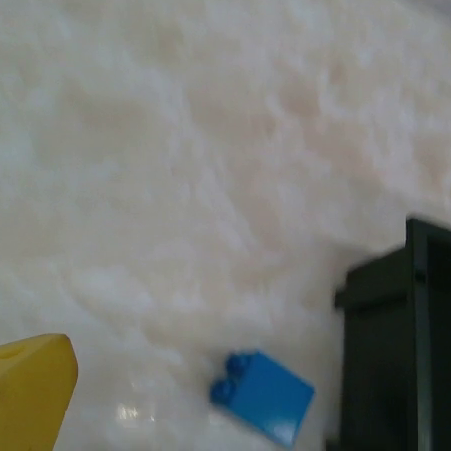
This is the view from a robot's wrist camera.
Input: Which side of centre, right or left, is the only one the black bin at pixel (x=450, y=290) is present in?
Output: right
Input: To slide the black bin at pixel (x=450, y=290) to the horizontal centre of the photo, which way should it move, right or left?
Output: left
